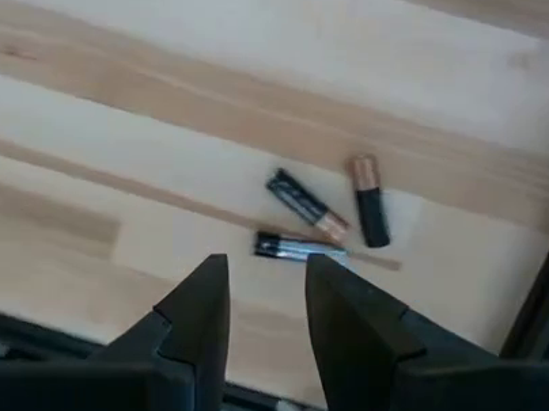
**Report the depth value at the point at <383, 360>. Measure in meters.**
approximately 0.064 meters

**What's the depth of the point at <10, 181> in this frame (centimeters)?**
approximately 24.0 centimeters

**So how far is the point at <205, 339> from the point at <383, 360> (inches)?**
approximately 1.0 inches

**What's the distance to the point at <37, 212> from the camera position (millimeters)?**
approximately 245 millimeters

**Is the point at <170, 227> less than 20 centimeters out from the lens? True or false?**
false

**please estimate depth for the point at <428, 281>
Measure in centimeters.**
approximately 26.2 centimeters

